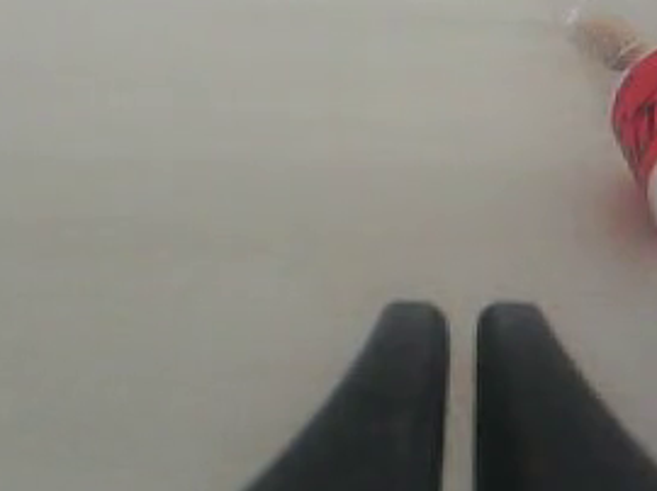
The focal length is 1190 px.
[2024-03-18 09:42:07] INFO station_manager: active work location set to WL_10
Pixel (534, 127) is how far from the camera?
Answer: 48.5 cm
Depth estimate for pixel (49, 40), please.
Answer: 55.4 cm
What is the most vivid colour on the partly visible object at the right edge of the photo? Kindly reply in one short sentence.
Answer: The most vivid colour on that object is red.
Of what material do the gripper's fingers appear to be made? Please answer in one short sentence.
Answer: The fingers appear to be made of plastic or rubber.
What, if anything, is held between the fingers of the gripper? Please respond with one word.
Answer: Nothing
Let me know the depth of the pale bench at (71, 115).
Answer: 50.6 cm
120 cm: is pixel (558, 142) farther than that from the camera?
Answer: nope
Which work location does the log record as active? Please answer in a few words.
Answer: Work location WL_10
